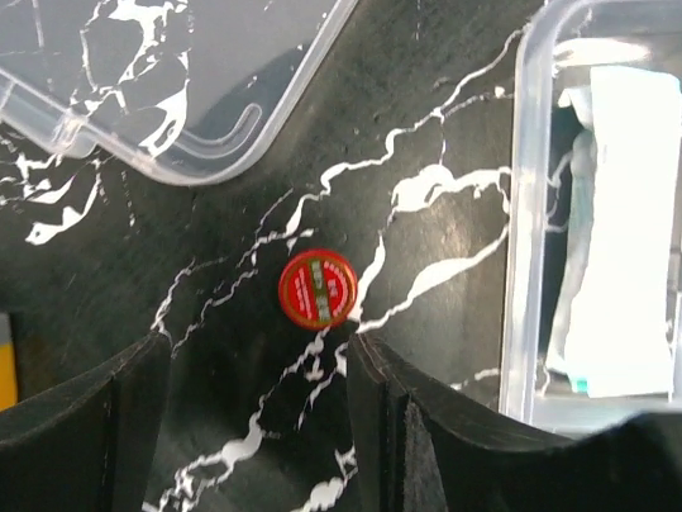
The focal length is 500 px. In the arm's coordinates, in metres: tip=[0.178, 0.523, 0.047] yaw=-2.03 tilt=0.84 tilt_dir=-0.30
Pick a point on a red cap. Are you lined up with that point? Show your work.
Red cap: at (318, 280)
Where the gripper would land if lowered vertically: (271, 330)
Gap right in the image: about 0.017 m
Gap up in the image: about 0.017 m
Image right, in the arm's axes = (cos(yaw), sin(yaw)) = (cos(-2.03), sin(-2.03)) = (-0.443, -0.896)
Image up, in the arm's axes = (-sin(yaw), cos(yaw)) = (0.896, -0.443)
Move = gap right * image right + gap up * image up = 0.017 * (-0.443, -0.896) + 0.017 * (0.896, -0.443) = (0.008, -0.023) m
Target = tip + move = (0.178, 0.523) + (0.008, -0.023) = (0.186, 0.500) m
Distance to move = sqrt(0.008^2 + (-0.023)^2) = 0.024 m
Lined up (within 0.02 m)? 0.024 >= 0.02, so no
